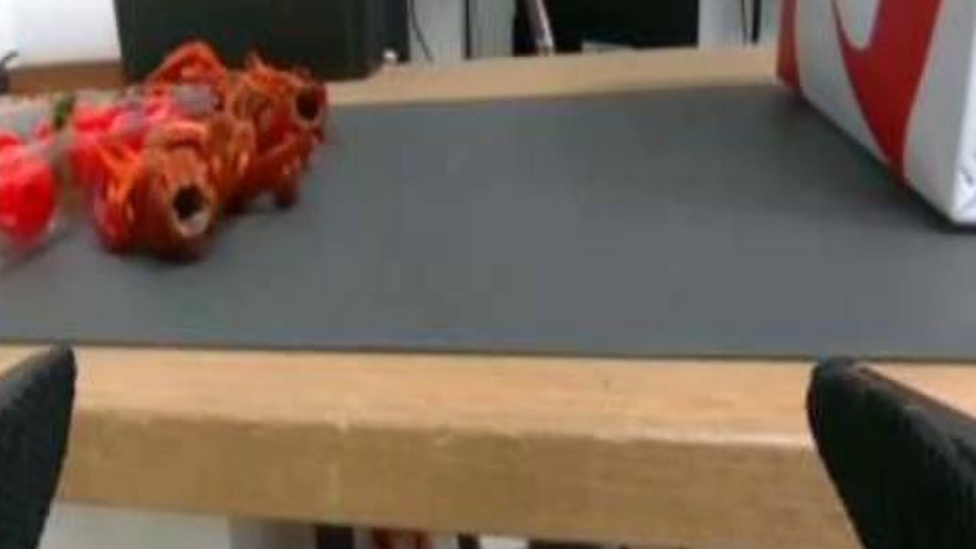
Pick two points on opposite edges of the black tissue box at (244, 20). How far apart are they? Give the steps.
Actual size ~ 23.9 cm
Edges: (119, 24), (382, 17)
Size in pixels = sqrt((382 - 119)**2 + (24 - 17)**2) = 263 px
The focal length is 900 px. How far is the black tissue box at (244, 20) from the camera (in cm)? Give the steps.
Distance = focal length * actual size / size in pixels = 900 * 23.9 / 263 = 81.8 cm
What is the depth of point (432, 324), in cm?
25.0
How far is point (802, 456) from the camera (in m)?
0.174
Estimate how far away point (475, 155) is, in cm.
44.7
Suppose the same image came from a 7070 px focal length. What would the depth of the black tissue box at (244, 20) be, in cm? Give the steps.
Distance = focal length * actual size / size in pixels = 7070 * 23.9 / 263 = 642.5 cm
